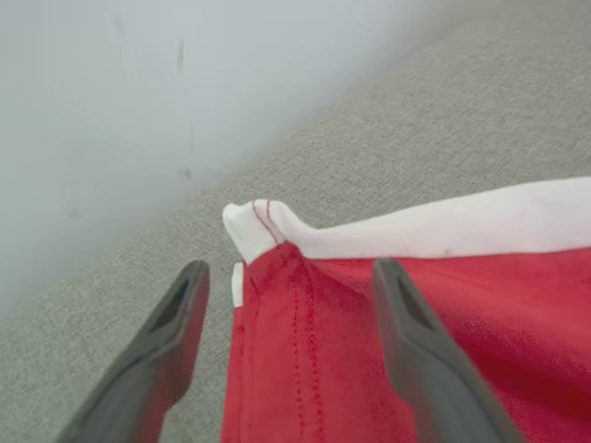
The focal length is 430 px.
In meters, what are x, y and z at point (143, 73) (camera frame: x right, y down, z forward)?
(-0.102, -0.099, 0.284)

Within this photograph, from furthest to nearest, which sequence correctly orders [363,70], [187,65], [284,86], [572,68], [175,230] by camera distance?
[363,70] > [284,86] > [187,65] > [572,68] > [175,230]

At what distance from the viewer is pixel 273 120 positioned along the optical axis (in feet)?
1.24

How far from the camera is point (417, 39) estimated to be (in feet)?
1.51

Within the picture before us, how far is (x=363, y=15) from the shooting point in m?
0.39

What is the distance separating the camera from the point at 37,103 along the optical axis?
250 mm

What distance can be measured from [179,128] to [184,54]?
2.09 inches

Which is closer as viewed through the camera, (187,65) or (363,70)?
(187,65)

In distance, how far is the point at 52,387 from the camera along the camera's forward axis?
14.5 centimetres

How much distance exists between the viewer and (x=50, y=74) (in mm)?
247

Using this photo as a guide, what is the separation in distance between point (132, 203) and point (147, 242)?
0.454 ft

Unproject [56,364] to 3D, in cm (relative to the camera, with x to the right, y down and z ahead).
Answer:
(-8.7, 5.2, 15.2)

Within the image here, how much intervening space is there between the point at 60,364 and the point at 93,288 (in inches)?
1.45

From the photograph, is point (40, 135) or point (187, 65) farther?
point (187, 65)

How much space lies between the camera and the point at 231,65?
32.6 centimetres

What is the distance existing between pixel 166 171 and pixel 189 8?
11.7 centimetres

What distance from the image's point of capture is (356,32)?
397 mm

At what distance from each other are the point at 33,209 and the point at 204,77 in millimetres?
150

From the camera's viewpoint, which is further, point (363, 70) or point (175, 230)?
point (363, 70)

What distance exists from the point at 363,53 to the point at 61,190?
29.4cm

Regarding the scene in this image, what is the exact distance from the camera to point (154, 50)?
0.926 feet

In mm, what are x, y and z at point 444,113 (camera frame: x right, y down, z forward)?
(81, -60, 239)

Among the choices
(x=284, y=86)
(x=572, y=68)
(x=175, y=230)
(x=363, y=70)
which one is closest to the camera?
(x=175, y=230)
